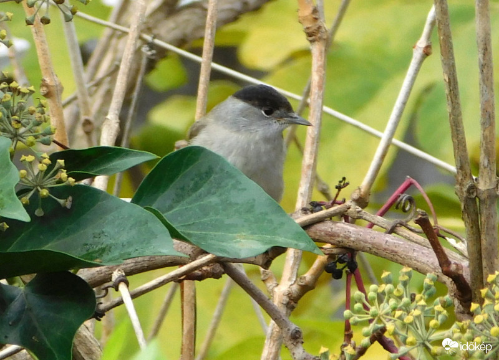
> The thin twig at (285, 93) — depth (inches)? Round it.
20 inches
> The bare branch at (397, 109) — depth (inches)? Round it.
17 inches
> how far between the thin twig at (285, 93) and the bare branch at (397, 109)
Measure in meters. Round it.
0.10 meters
